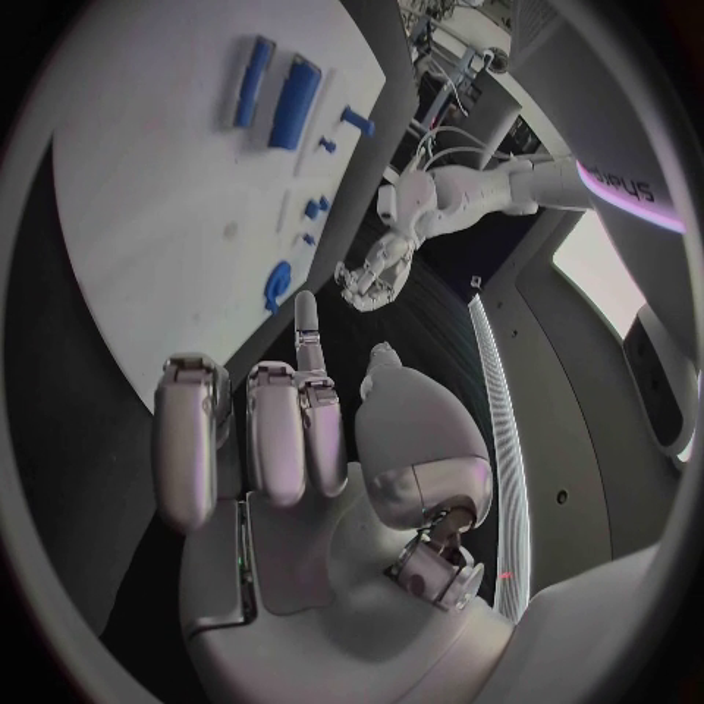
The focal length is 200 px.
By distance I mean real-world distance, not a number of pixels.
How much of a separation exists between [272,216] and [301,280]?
0.765 feet

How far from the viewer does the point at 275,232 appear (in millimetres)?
223

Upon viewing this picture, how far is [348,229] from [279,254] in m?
0.341

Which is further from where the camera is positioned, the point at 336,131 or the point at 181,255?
the point at 336,131

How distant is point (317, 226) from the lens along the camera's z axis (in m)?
0.336

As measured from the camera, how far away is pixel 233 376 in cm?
33.9

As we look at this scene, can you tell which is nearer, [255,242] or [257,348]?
[255,242]

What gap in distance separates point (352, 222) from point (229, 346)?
0.453 m

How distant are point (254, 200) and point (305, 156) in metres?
0.074

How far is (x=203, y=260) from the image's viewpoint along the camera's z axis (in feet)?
0.433

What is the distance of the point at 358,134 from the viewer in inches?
9.49

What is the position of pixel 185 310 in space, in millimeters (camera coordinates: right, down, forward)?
(-141, -29, 137)

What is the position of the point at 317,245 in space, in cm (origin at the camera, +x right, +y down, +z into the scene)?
(-6.3, -18.0, 39.4)

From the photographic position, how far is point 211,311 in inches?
7.02

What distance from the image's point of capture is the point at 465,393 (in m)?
1.463

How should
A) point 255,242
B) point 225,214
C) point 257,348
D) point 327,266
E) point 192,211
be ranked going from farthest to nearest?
1. point 327,266
2. point 257,348
3. point 255,242
4. point 225,214
5. point 192,211

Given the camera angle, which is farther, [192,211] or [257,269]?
[257,269]

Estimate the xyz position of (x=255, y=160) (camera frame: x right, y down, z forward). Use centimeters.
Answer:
(-7.7, -12.9, 12.7)

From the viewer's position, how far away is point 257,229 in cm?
18.5

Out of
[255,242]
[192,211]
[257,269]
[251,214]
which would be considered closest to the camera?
[192,211]

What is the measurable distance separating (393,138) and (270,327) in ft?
1.694

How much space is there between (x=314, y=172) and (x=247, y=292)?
0.506 ft

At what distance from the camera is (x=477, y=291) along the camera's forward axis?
2.590 meters
